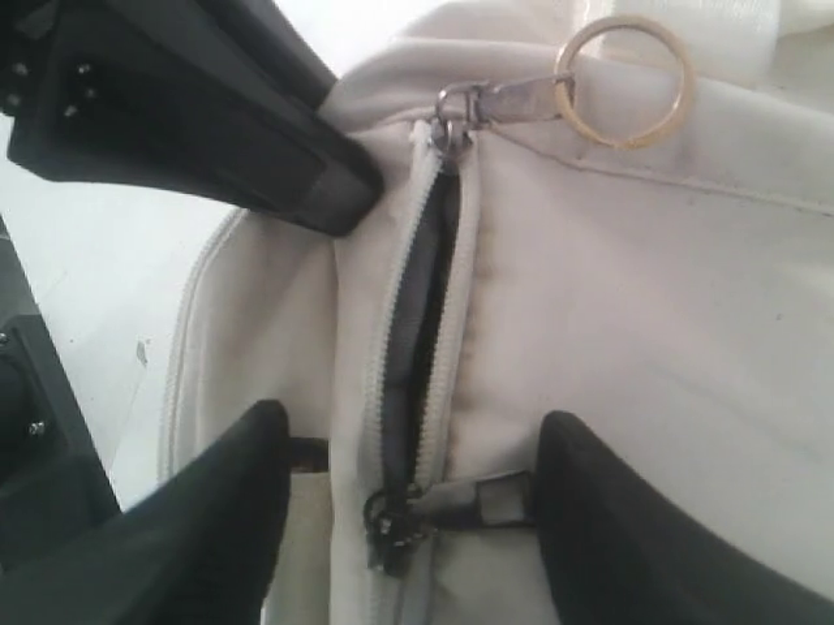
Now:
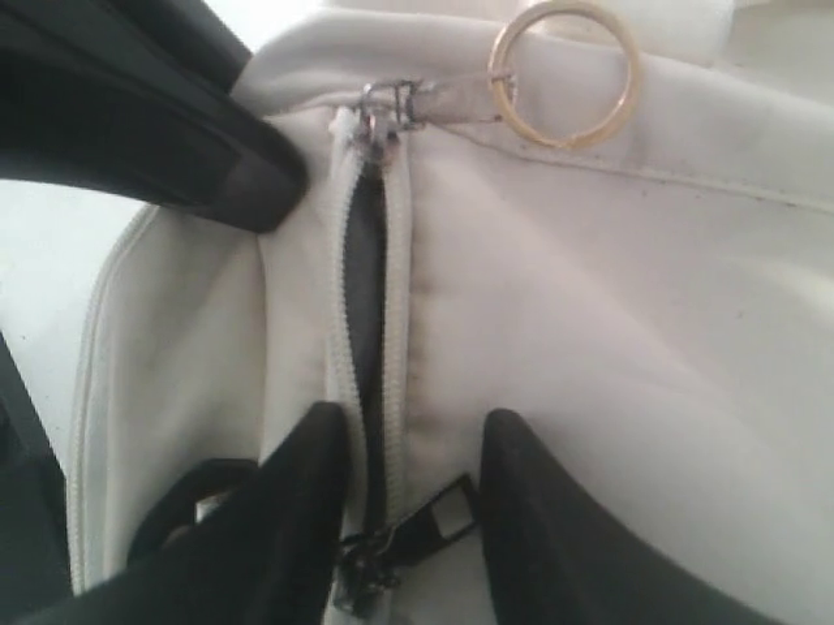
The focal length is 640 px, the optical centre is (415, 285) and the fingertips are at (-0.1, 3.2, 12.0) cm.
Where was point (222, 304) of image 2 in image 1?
[298, 300]
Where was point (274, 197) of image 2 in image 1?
[352, 203]
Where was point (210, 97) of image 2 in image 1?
[302, 114]
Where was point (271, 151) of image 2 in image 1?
[353, 163]
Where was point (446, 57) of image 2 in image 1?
[511, 72]
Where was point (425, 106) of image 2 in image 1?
[492, 106]
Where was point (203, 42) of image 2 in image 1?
[294, 65]
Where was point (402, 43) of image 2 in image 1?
[475, 66]
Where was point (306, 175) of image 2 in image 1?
[383, 183]
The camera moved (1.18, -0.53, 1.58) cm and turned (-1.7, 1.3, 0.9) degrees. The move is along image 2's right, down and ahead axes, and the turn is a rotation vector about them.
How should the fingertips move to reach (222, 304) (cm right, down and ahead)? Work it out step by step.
Match in image 1: (298, 300)
Lens distortion: small
Without the rotation = (298, 300) rotated by (1.7, -1.3, -0.9) degrees = (283, 283)
Parallax in x = 283 - 222 = 61 px
Pixels from centre = 283 - 415 = -132 px
Depth = (focal length · move right - pixels from centre · move ahead) / parallax = (640 · 1.18 - (-132) · 1.58) / 61 = (755.2 - (-208.56)) / 61 = 963.76 / 61 = 15.8 cm
Right of the camera = (x - centre x) · depth / focal length = (222 - 415) · 15.8 / 640 = -4.8 cm
Down from the camera = (y - centre y) · depth / focal length = (304 - 285) · 15.8 / 640 = 0.5 cm
Offset = (right, down, depth) - fingertips = (-4.8, 0.5, 15.8) - (-0.1, 3.2, 12.0) = (-4.7, -2.7, 3.8) cm
Between the fingers? no
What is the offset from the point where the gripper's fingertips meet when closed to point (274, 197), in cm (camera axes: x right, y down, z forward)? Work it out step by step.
Match in image 1: (352, 203)
Lens distortion: small
Without the rotation = (352, 203) rotated by (1.7, -1.3, -0.9) degrees = (336, 185)
Parallax in x = 336 - 274 = 62 px
Pixels from centre = 336 - 415 = -79 px
Depth = (focal length · move right - pixels from centre · move ahead) / parallax = (640 · 1.18 - (-79) · 1.58) / 62 = (755.2 - (-124.82)) / 62 = 880.02 / 62 = 14.2 cm
Right of the camera = (x - centre x) · depth / focal length = (274 - 415) · 14.2 / 640 = -3.1 cm
Down from the camera = (y - centre y) · depth / focal length = (197 - 285) · 14.2 / 640 = -2.0 cm
Offset = (right, down, depth) - fingertips = (-3.1, -2.0, 14.2) - (-0.1, 3.2, 12.0) = (-3.0, -5.2, 2.2) cm
Between the fingers? no
